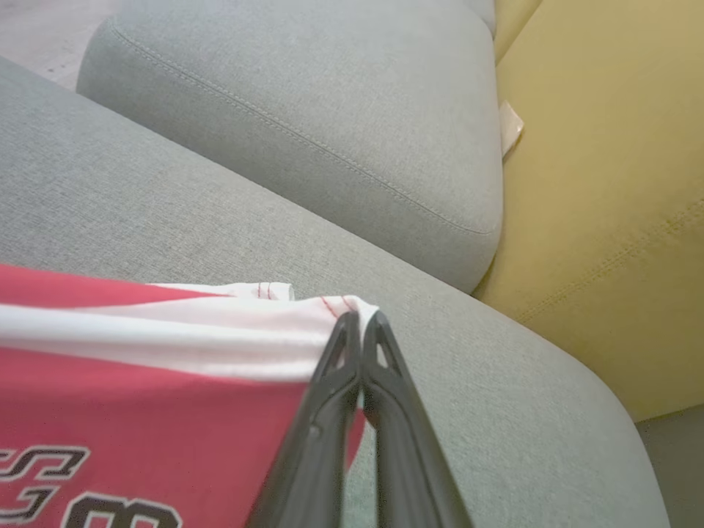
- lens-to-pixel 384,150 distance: 44 cm
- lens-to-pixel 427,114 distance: 53 cm
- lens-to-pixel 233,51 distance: 42 cm
